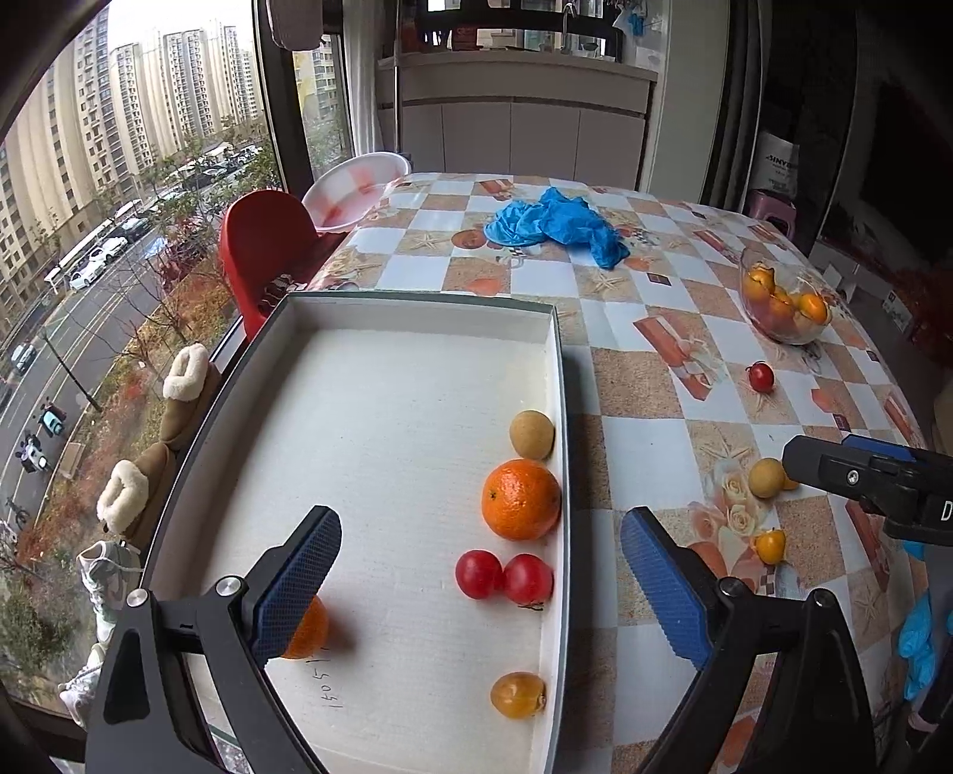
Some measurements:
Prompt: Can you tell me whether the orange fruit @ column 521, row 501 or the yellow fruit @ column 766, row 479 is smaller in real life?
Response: the yellow fruit

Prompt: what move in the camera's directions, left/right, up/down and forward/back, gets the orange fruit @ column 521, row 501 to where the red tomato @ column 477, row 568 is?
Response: left: 19 mm, then down: 30 mm, then back: 4 mm

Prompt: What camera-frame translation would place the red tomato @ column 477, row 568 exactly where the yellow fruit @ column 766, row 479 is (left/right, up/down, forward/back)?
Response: right: 178 mm, then up: 26 mm, then forward: 23 mm

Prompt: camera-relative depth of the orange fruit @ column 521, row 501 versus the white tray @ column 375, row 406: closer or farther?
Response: closer

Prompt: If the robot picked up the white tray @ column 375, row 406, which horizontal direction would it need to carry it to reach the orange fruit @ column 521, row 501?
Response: right

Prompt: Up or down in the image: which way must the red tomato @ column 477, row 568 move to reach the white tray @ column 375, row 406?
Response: up

